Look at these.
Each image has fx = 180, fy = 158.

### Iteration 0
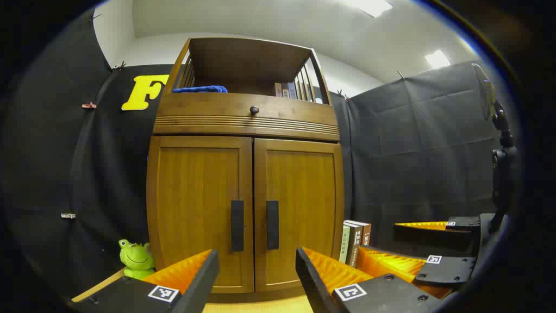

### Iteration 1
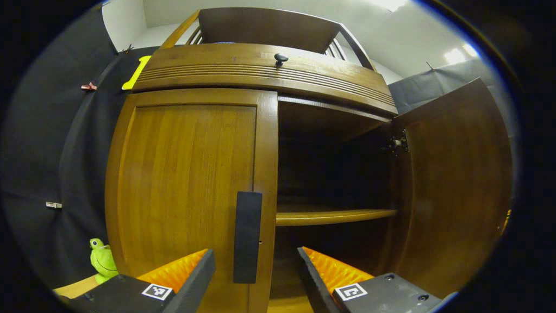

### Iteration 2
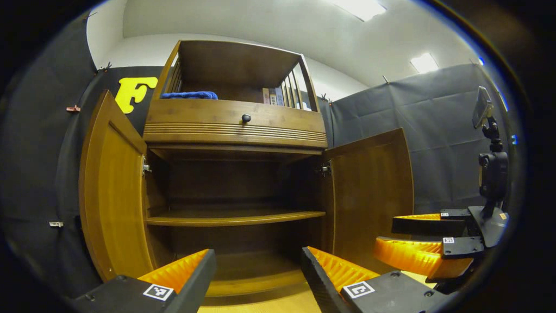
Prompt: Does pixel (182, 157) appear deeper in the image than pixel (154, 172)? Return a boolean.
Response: True

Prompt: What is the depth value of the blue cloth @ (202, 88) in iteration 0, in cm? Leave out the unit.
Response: 47.1

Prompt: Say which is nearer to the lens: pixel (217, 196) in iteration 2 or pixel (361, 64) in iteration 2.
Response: pixel (217, 196) in iteration 2

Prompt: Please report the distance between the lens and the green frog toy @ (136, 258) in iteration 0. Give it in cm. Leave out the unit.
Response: 31.0

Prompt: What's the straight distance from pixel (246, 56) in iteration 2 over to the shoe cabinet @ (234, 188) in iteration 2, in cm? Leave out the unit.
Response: 68.0

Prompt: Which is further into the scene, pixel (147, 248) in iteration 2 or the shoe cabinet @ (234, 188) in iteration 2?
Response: shoe cabinet @ (234, 188) in iteration 2

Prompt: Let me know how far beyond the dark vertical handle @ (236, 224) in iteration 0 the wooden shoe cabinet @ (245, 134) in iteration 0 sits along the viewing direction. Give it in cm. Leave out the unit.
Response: 8.0

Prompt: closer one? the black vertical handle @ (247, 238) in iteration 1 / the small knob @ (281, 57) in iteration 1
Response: black vertical handle

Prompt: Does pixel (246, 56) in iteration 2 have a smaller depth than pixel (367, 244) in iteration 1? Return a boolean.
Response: False

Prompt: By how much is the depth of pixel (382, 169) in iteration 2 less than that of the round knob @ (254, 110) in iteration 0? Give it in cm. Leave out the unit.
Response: 9.1

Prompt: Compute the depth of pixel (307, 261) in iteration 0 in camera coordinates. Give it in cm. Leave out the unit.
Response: 10.5

